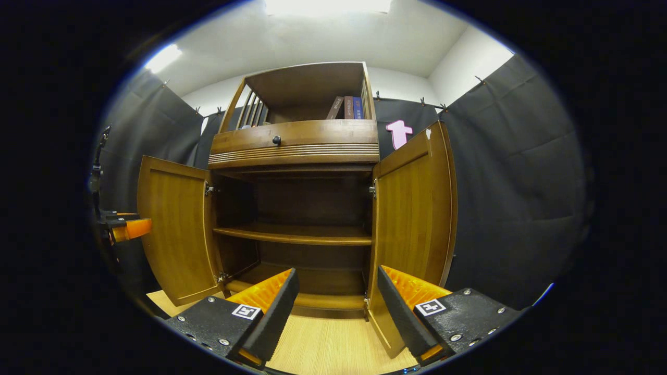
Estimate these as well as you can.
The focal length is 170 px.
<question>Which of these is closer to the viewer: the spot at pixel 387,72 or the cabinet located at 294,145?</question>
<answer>the cabinet located at 294,145</answer>
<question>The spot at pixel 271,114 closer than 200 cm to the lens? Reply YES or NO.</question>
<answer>YES</answer>
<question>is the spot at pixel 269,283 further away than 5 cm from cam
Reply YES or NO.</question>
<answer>YES</answer>
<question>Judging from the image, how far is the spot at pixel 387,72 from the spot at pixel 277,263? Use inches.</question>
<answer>116.2 in</answer>
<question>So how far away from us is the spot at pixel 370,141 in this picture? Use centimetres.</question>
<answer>44.6 cm</answer>
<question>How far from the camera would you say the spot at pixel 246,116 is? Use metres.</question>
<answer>0.728 m</answer>
